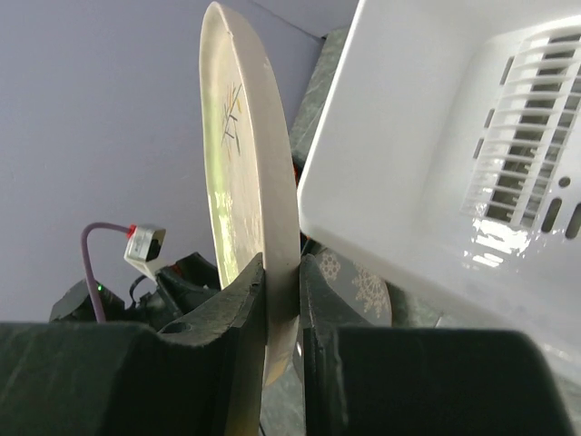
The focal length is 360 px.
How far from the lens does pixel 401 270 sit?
8.84 inches

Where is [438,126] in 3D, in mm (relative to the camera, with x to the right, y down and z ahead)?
(155, -98, 391)

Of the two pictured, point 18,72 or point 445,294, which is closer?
point 445,294

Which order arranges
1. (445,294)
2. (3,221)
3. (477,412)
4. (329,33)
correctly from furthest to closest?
1. (329,33)
2. (3,221)
3. (445,294)
4. (477,412)

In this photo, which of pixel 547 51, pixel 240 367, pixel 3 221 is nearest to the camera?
pixel 240 367

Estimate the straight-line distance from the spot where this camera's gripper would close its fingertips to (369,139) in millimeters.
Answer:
243

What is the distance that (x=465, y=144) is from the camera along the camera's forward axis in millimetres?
371

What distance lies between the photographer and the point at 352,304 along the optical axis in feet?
1.58

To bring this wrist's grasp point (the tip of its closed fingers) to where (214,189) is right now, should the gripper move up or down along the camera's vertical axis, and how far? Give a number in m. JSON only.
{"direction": "up", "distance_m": 0.041}

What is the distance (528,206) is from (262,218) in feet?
0.94

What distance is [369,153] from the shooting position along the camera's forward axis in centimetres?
36.2

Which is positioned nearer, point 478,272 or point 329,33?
point 478,272

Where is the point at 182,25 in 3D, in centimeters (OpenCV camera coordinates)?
(-21.5, -35.5, 66.0)

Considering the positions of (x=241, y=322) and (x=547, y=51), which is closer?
(x=241, y=322)

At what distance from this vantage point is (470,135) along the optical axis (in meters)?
0.37

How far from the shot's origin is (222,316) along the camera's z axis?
8.2 cm

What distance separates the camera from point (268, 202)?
116 mm

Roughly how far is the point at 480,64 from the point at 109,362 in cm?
43.6

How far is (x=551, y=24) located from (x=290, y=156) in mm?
338

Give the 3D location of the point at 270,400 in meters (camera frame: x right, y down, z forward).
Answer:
(-0.047, 0.315, 0.607)

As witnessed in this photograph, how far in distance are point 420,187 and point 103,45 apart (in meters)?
0.59

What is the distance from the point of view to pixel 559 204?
0.29 meters

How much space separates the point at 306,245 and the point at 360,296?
5.80 inches

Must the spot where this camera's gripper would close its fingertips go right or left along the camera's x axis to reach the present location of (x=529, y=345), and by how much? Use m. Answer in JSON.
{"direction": "right", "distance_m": 0.027}

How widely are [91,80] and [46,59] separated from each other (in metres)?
0.07

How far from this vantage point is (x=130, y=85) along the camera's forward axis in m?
0.65

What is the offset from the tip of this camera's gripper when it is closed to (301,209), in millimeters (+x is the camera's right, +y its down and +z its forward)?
(10, -25, 188)
